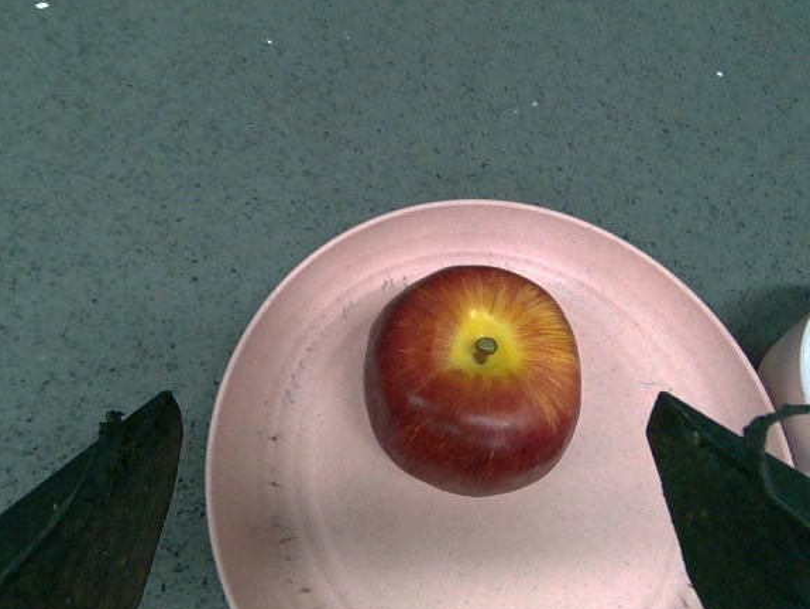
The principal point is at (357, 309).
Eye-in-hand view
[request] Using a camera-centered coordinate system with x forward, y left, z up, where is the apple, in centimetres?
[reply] (17.6, -3.6, -1.7)
